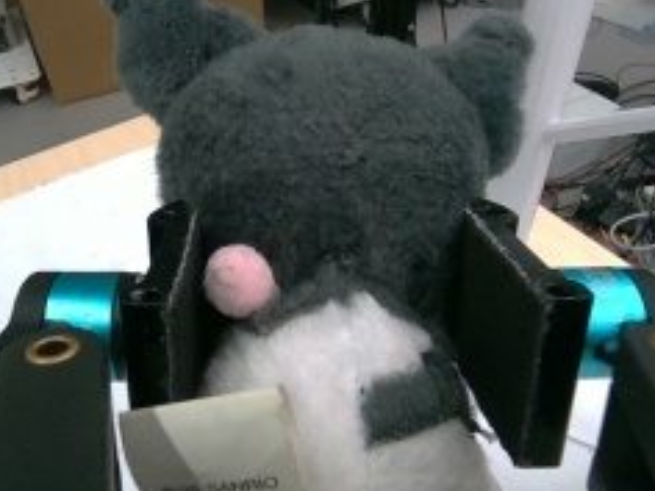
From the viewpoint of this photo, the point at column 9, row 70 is 179.9 centimetres away.
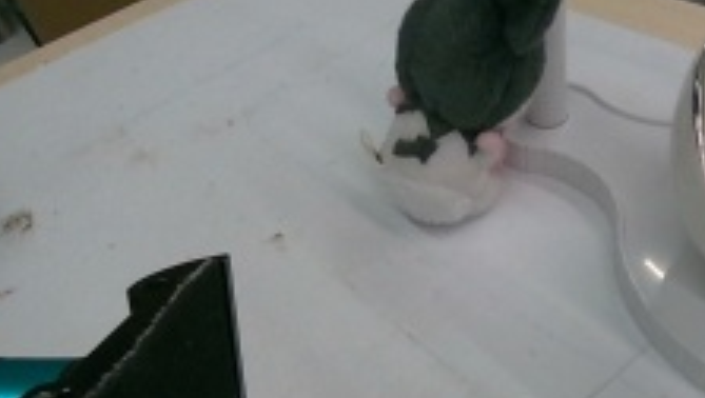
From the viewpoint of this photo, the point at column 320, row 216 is 33.6 centimetres away.
